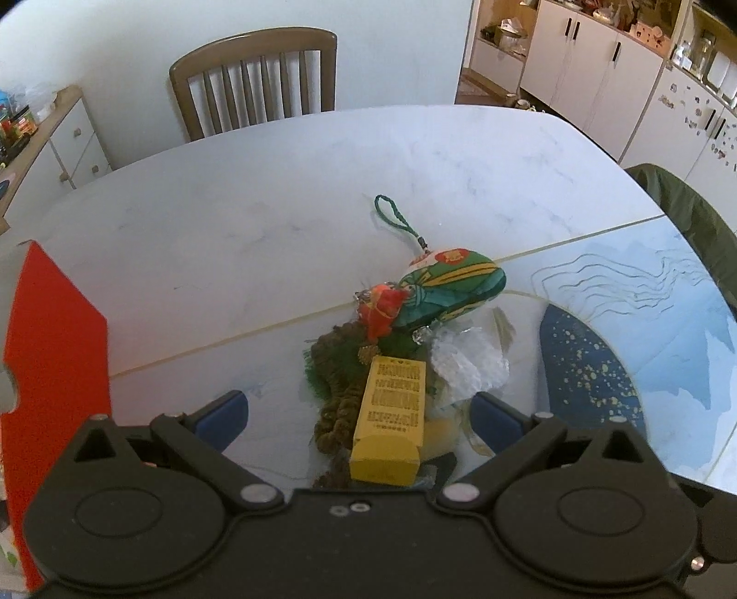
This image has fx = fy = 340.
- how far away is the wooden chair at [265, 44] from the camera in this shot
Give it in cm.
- The depth is 67.0cm.
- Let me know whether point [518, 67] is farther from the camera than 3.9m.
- no
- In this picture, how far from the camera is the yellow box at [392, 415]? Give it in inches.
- Somewhere near 6.2in.
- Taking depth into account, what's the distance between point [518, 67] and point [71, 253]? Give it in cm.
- Best guess: 281.6cm.
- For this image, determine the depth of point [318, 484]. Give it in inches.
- Maybe 6.9in.
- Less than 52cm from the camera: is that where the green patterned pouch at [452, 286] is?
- yes
